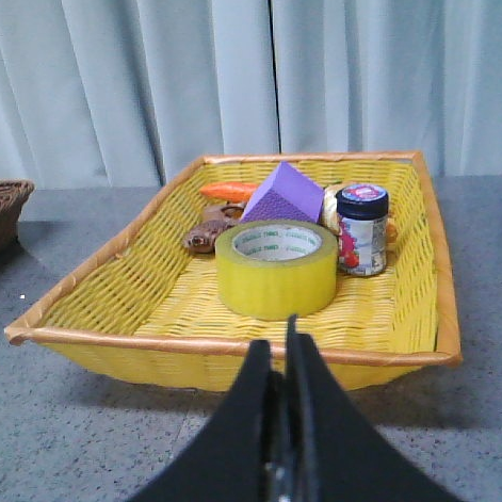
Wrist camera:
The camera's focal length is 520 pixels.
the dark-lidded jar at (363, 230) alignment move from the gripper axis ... Right by 3.1 inches, down by 3.8 inches
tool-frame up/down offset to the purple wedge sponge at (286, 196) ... Down by 3.1 inches
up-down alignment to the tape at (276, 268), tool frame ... Down by 4.2 inches
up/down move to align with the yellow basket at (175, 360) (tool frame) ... Down by 5.0 inches
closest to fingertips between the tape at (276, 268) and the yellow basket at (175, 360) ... The yellow basket
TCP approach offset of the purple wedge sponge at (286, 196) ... 16.0 inches
